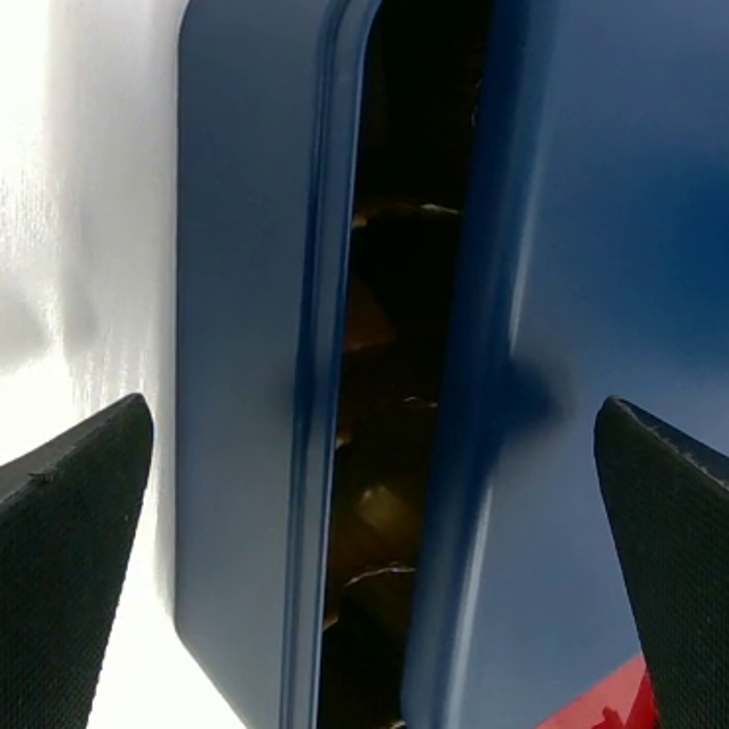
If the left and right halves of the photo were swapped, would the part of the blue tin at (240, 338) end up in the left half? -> no
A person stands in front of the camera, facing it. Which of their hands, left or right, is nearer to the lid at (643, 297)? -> left
